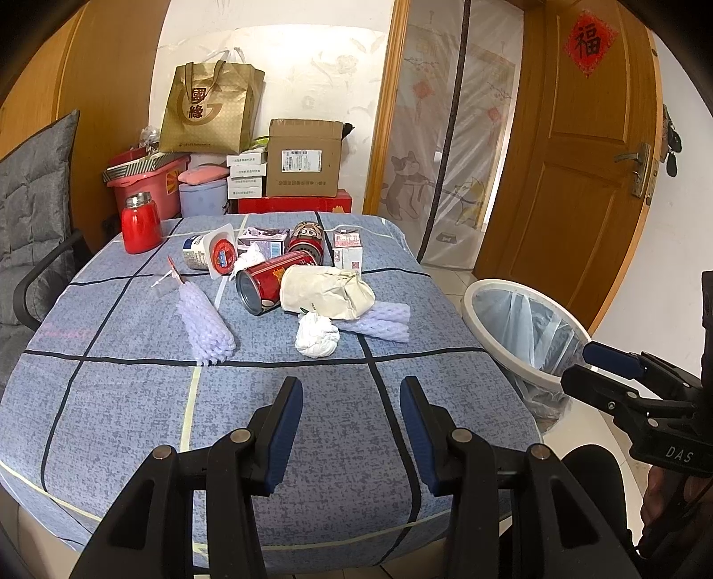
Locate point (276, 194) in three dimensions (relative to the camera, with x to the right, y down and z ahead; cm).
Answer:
(-25.5, -38.6, 82.5)

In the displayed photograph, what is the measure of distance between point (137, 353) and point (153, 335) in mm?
30

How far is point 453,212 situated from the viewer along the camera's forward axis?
1.42m

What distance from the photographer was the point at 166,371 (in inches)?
7.86

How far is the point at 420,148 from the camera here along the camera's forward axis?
1.18 meters

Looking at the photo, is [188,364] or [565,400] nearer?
[188,364]

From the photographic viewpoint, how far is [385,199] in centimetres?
134.2

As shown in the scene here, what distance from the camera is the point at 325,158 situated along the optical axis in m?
0.79

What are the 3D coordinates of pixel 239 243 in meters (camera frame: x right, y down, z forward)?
(-0.163, -0.097, 0.361)

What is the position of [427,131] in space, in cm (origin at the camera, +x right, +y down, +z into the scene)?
(37.3, -90.7, 112.7)

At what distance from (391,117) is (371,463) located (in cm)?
110.0

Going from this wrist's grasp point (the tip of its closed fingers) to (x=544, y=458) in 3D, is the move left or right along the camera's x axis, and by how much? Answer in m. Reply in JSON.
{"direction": "right", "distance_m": 0.058}

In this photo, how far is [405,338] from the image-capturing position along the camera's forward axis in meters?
0.26

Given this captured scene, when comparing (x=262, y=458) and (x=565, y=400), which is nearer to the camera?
(x=262, y=458)

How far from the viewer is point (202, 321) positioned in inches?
8.85

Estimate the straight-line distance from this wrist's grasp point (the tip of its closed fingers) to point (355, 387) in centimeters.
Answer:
9.2

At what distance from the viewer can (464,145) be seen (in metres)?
1.18

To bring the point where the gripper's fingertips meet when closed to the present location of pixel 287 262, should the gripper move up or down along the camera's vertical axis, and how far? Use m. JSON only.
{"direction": "up", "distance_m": 0.088}

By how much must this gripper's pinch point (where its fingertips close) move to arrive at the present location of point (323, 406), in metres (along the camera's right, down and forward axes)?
(-0.023, 0.038, 0.070)

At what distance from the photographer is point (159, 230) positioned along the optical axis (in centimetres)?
39.7

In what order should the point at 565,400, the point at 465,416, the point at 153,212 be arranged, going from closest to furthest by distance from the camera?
the point at 465,416
the point at 565,400
the point at 153,212

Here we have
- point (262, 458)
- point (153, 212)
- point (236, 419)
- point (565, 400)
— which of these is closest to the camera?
point (262, 458)

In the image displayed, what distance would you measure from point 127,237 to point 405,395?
1.684 feet

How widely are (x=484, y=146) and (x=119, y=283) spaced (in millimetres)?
1641

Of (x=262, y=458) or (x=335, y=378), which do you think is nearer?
(x=262, y=458)

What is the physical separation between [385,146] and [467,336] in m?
0.92

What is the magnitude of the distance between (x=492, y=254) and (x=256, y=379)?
1555 millimetres
